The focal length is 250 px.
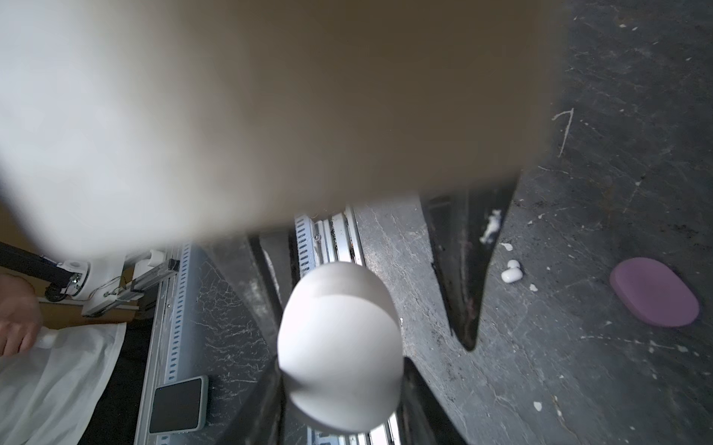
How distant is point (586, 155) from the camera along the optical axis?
32.7 centimetres

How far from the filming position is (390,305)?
0.081m

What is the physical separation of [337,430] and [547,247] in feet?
1.077

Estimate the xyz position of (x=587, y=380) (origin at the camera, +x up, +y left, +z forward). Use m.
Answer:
(-0.147, -0.228, 0.263)

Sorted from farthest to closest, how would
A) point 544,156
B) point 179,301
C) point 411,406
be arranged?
point 179,301
point 544,156
point 411,406

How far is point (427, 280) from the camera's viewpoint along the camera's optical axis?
0.359 m

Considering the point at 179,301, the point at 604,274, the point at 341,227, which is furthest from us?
the point at 179,301

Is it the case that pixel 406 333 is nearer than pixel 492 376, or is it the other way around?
pixel 492 376

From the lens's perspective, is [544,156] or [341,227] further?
[341,227]

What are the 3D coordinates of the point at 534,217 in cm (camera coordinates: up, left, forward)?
(0.6, -22.2, 32.9)

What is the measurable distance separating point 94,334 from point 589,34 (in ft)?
4.010

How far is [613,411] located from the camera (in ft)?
0.818

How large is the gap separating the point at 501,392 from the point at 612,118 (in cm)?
33.5

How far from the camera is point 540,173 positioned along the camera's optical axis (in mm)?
343

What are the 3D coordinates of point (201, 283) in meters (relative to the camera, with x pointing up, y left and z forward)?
(-0.133, 0.364, 0.572)

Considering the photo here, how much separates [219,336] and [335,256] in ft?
0.959

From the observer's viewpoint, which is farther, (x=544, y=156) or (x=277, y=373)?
(x=544, y=156)

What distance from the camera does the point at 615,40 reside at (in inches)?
14.07

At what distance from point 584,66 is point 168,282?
3.005 feet

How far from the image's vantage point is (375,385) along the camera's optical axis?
0.078 m

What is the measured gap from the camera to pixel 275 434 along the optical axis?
3.02 inches

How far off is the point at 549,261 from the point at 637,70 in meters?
0.253

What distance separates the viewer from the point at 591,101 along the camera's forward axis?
1.132 feet
